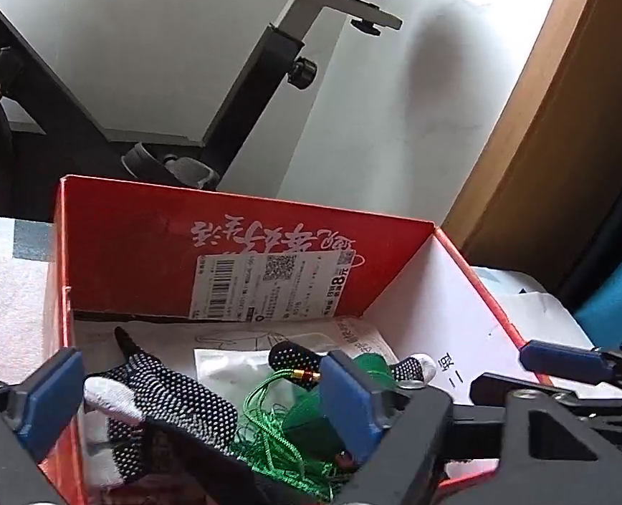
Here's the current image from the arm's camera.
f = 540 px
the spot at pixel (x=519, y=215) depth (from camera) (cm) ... 78.0
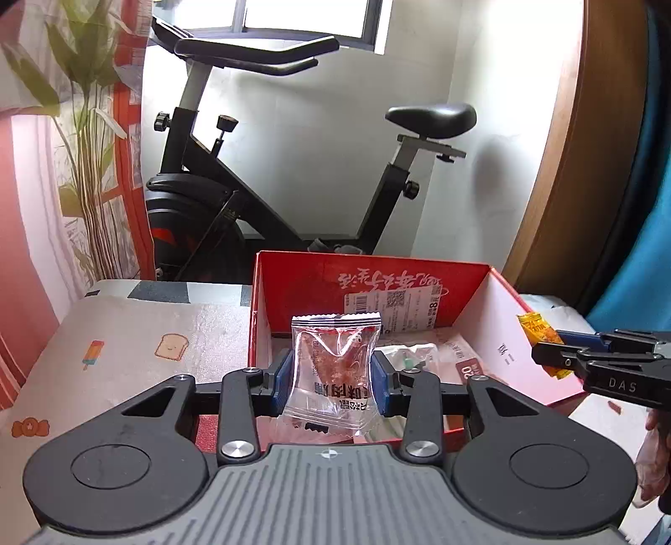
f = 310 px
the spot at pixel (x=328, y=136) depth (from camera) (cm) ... 99.3
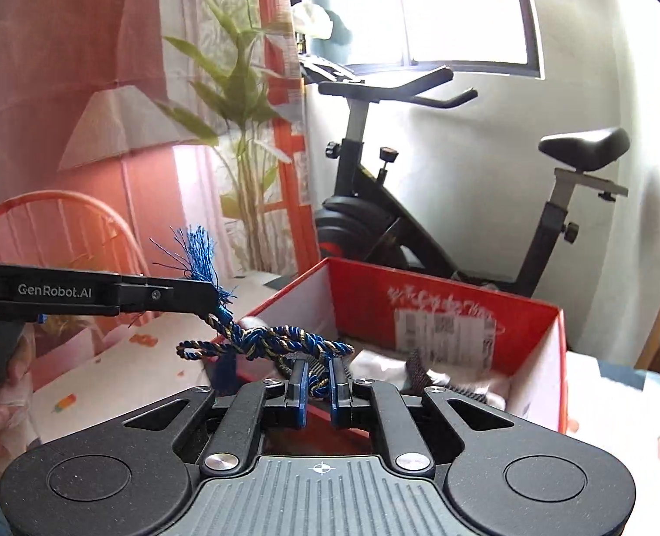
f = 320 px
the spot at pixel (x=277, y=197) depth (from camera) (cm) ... 79.4
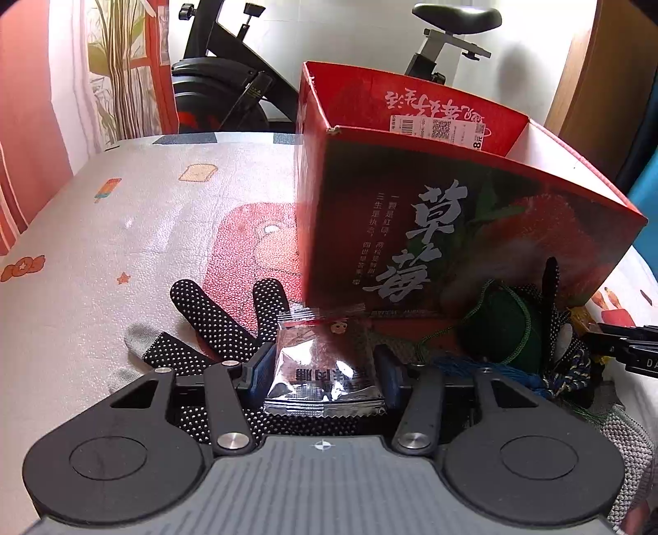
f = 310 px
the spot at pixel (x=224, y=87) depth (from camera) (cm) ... 65.9
